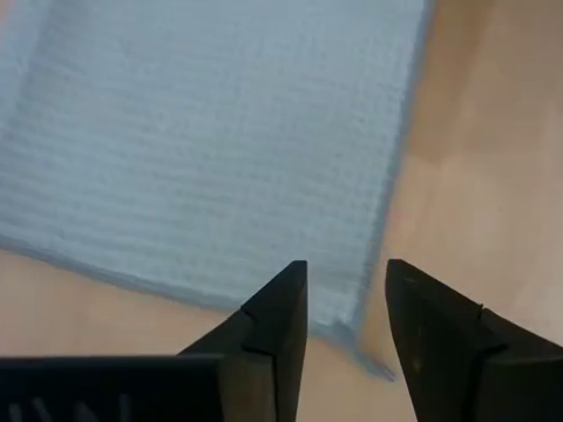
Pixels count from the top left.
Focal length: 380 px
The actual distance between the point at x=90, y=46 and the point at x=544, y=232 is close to 26.4 centimetres.
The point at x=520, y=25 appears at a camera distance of 21.3 centimetres.
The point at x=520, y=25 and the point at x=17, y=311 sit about 31.1 centimetres from each other.
